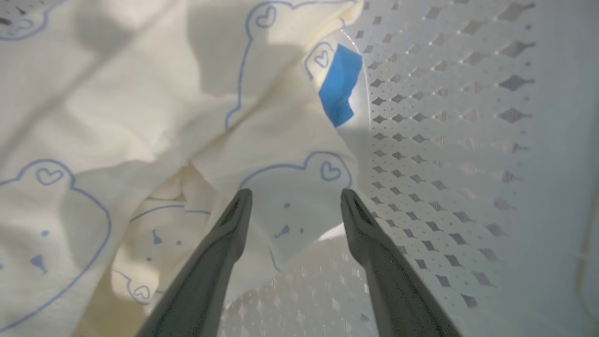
### distance from camera to the surface at (311, 289)?
A. 14.7 cm B. 9.8 cm
A

### From this vantage point, how far off is the surface at (307, 264)?
A. 10.7 cm B. 36.3 cm C. 16.1 cm D. 24.2 cm
C

### Estimate how far from the lens the surface at (343, 324) is.
A. 22.3 cm B. 12.3 cm
B

### How far is the surface at (343, 324) located from the surface at (312, 289)?
A. 1.6 cm B. 0.9 cm C. 2.9 cm
C

